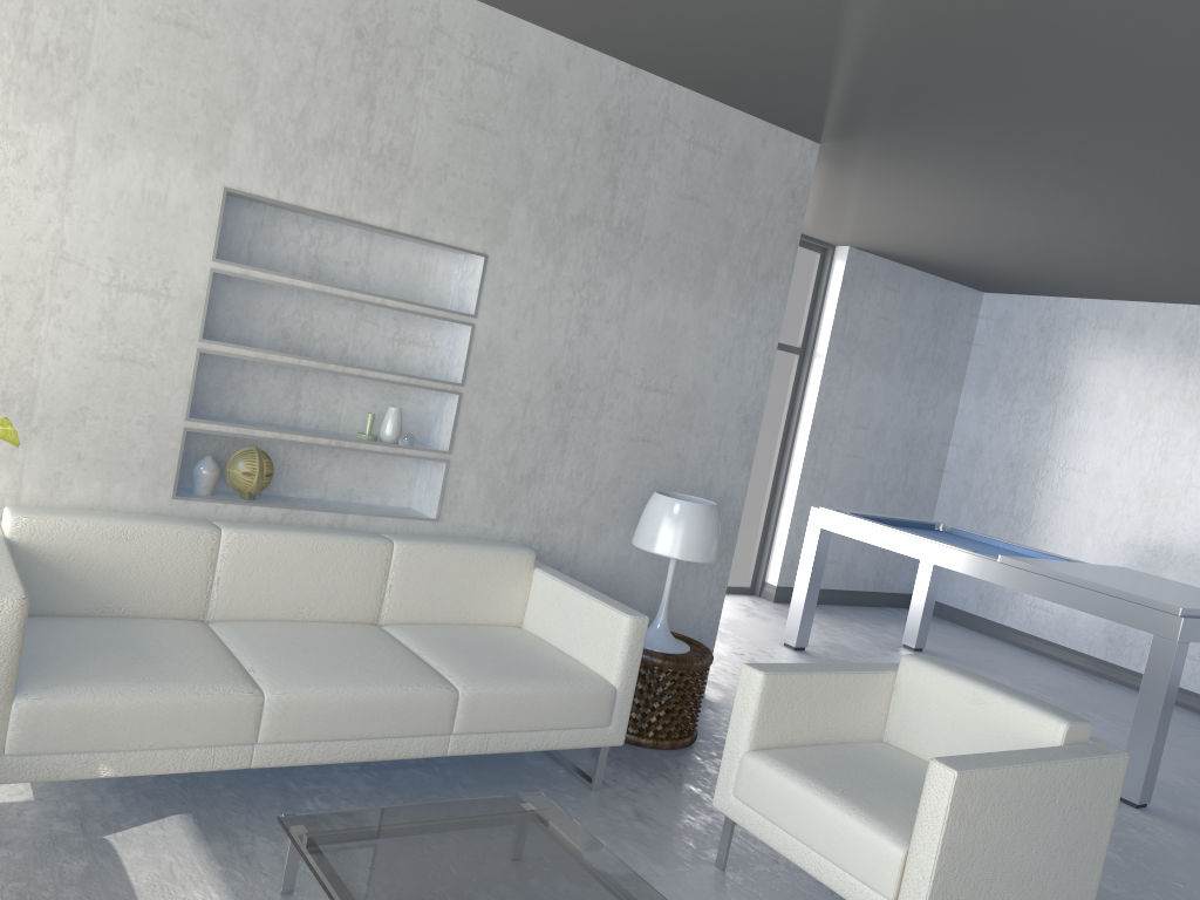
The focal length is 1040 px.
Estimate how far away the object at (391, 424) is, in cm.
376.7
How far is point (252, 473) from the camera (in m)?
3.453
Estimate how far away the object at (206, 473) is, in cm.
343.3
